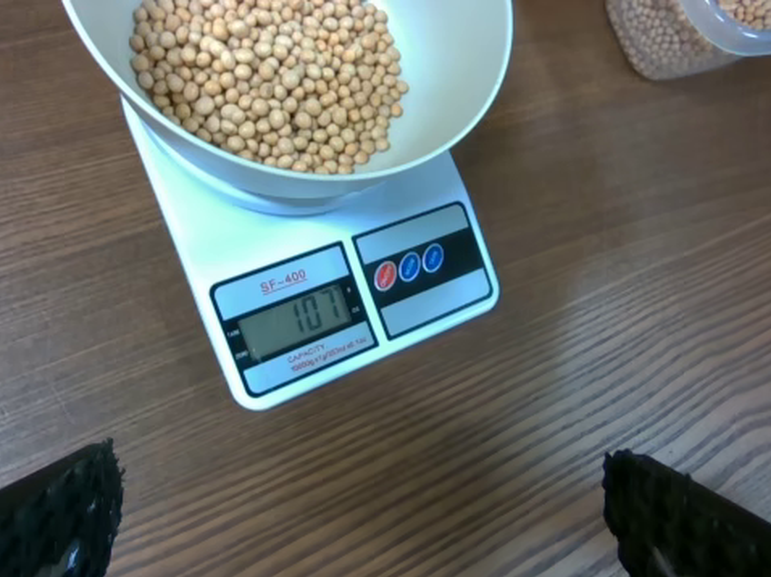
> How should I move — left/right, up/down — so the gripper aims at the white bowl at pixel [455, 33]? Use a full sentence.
The end effector points straight at the white bowl after shifting 3.7 centimetres right and 7.4 centimetres up.
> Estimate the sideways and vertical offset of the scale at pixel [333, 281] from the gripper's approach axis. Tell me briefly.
Move 2.1 centimetres left and 3.6 centimetres down.
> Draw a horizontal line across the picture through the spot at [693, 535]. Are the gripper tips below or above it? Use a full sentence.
The gripper tips appear above the spot at [693, 535] in the picture.
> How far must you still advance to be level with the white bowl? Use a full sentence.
The fingertips would draw even with the white bowl after a forward move of 19.6 centimetres.
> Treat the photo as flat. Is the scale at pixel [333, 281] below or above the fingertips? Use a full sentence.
In the photo, the scale at pixel [333, 281] is above the fingertips.
